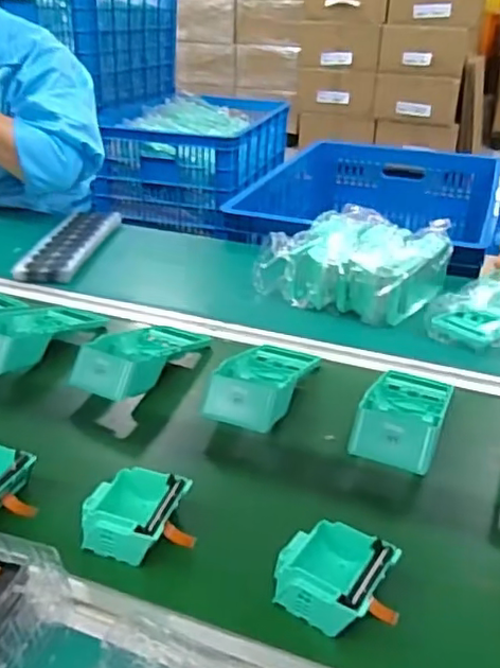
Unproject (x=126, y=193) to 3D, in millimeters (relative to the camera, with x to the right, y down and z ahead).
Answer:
(-392, -445, 2031)

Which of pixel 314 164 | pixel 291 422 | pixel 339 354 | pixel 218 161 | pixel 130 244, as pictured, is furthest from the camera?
pixel 218 161

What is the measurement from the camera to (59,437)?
26.57 inches

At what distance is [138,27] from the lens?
2.278 meters

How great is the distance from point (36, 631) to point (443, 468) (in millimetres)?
410

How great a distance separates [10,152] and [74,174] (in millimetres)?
125

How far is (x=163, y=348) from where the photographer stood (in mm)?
772

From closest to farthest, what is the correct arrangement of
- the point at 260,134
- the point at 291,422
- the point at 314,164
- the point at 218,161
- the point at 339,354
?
1. the point at 291,422
2. the point at 339,354
3. the point at 314,164
4. the point at 218,161
5. the point at 260,134

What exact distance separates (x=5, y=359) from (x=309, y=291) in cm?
43.3

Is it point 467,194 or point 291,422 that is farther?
point 467,194

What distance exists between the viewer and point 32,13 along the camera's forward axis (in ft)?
6.641

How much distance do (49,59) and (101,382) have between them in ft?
2.856

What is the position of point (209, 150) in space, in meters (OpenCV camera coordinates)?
(-0.122, -0.549, 1.913)

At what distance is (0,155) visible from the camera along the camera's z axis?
1196 millimetres

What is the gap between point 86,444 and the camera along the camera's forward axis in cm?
66.9

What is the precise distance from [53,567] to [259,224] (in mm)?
834

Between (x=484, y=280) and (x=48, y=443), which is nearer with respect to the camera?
(x=48, y=443)

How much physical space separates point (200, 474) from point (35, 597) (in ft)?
0.710

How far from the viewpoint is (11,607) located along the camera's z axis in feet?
1.374

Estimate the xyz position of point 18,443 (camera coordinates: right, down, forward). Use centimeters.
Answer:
(-24.1, 11.4, 66.1)

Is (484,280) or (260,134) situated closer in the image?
(484,280)

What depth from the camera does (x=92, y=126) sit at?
4.189ft

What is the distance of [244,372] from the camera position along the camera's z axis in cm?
75.4
